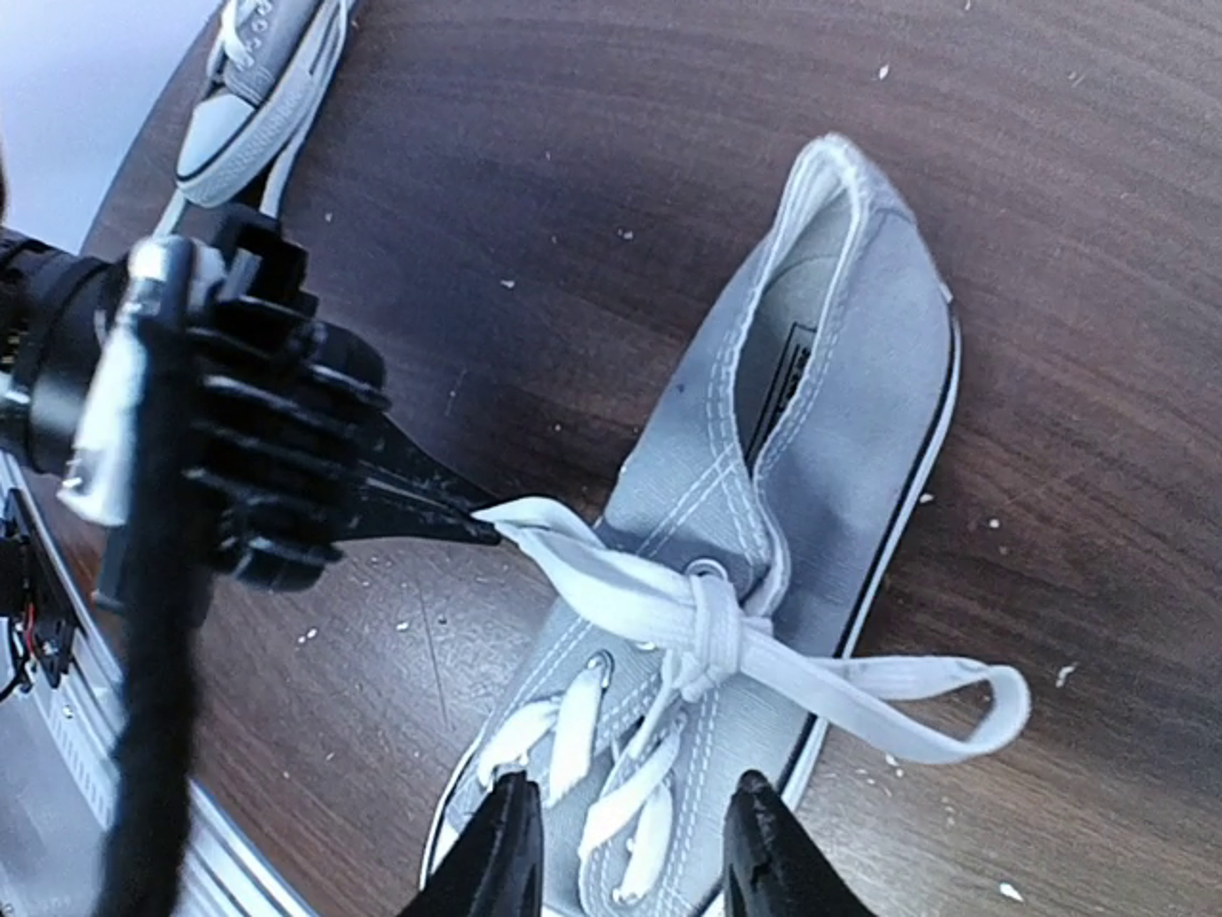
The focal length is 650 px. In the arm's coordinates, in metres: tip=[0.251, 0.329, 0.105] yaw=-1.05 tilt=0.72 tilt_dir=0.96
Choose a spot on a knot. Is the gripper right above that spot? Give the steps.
Knot: pixel (694, 669)
Spot straight below the gripper: (715, 732)
Gap right in the picture ≈ 0.002 m
Gap up in the picture ≈ 0.018 m
Picture right, in the arm's axes = (cos(yaw), sin(yaw)) = (cos(-1.05), sin(-1.05)) = (0.498, -0.867)
Picture up, in the arm's axes = (-sin(yaw), cos(yaw)) = (0.867, 0.498)
Move = gap right × picture right + gap up × picture up = 0.002 × (0.498, -0.867) + 0.018 × (0.867, 0.498) = (0.017, 0.007) m
Target = tip + move = (0.251, 0.329) + (0.017, 0.007) = (0.268, 0.336) m
Length of the move = √(0.017² + 0.007²) = 0.018 m
Lined up (within 0.02 m)? 0.018 < 0.02, so yes
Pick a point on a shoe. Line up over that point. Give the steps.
Shoe: pixel (273, 58)
Spot straight below the gripper: (715, 732)
Gap right in the picture ≈ -0.219 m
Gap up in the picture ≈ 0.312 m
Picture right, in the arm's axes = (cos(yaw), sin(yaw)) = (cos(-1.05), sin(-1.05)) = (0.498, -0.867)
Picture up, in the arm's axes = (-sin(yaw), cos(yaw)) = (0.867, 0.498)
Move = gap right × picture right + gap up × picture up = -0.219 × (0.498, -0.867) + 0.312 × (0.867, 0.498) = (0.161, 0.345) m
Target = tip + move = (0.251, 0.329) + (0.161, 0.345) = (0.412, 0.674) m
Length of the move = √(0.161² + 0.345²) = 0.381 m
Lined up before moving (within 0.02 m)? 0.381 ≥ 0.02, so no
